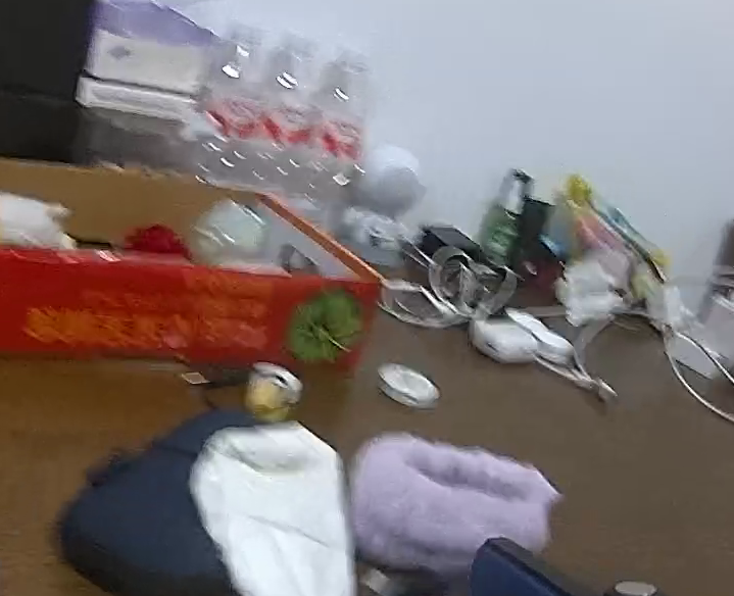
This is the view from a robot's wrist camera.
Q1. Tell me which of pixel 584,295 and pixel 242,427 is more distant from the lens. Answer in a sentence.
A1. Pixel 584,295, it's more distant.

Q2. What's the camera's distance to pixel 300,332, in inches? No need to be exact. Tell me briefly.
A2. 20 in.

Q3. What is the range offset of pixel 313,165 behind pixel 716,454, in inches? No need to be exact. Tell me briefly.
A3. Something like 8 in.

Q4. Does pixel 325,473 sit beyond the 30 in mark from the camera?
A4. no

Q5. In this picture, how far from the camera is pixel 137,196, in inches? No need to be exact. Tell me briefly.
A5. Close to 25 in.

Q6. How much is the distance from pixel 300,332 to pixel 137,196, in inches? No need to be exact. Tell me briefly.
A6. Around 9 in.

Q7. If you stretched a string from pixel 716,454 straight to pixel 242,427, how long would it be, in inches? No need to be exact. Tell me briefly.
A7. Estimated: 18 in.

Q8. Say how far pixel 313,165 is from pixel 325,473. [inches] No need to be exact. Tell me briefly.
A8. Roughly 20 in.

